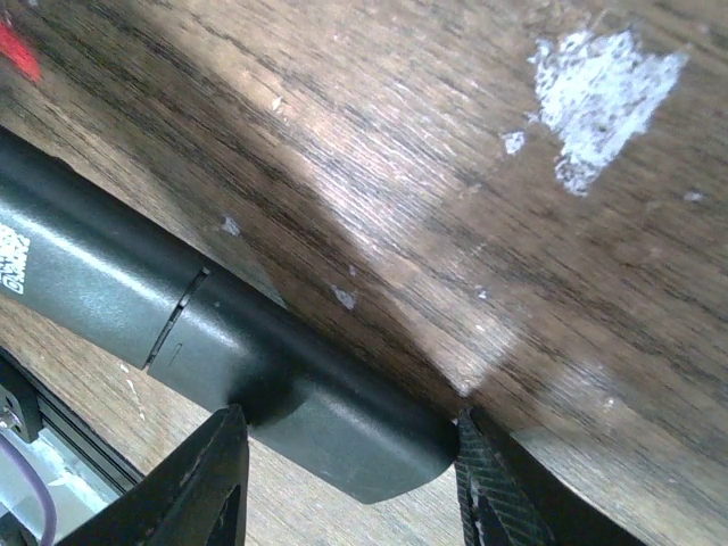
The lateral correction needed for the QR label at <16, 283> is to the left.
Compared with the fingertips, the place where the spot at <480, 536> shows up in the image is lower.
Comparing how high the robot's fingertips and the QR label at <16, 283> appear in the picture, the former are lower.
